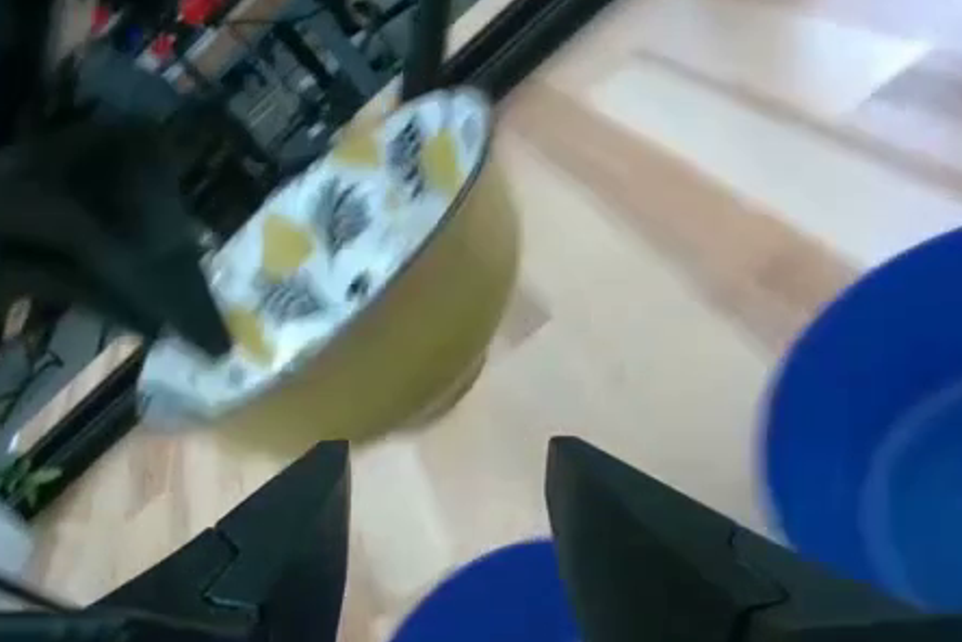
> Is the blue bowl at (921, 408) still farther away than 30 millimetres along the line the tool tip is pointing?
yes
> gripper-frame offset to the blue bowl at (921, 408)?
right 137 millimetres, then down 25 millimetres, then forward 80 millimetres
